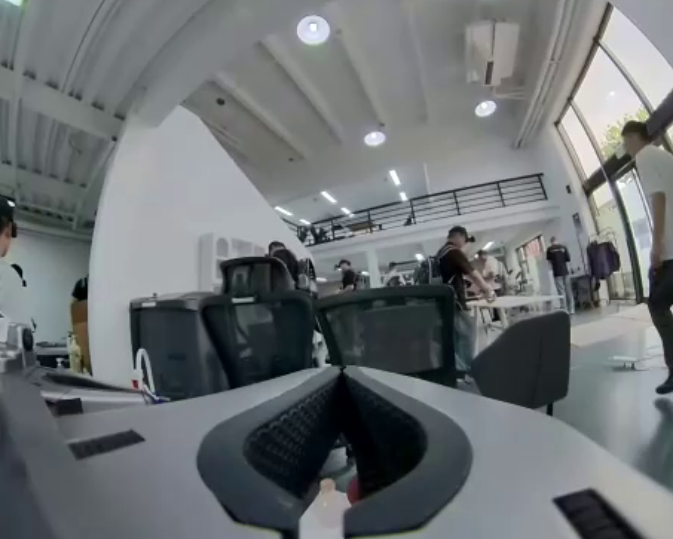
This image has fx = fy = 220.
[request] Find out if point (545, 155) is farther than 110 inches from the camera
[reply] yep
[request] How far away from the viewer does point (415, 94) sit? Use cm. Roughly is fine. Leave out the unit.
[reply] 415
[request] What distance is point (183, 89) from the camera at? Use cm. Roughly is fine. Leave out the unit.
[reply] 108
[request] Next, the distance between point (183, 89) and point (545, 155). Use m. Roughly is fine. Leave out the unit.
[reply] 6.76
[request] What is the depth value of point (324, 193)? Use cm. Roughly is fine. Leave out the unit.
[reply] 652
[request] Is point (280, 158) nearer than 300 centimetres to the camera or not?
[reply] nope
